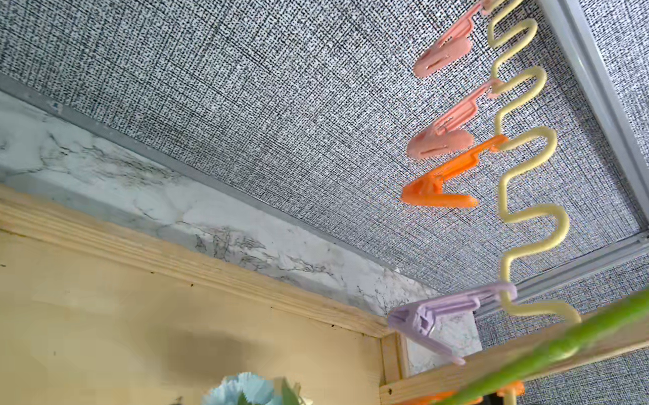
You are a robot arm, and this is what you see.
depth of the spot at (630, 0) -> 390 mm.
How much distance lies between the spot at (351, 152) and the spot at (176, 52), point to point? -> Roughly 270 mm in a straight line.
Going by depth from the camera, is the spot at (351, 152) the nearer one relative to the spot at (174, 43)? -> No.
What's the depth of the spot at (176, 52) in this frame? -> The spot at (176, 52) sits about 436 mm away.
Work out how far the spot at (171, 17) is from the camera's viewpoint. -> I'd estimate 407 mm.
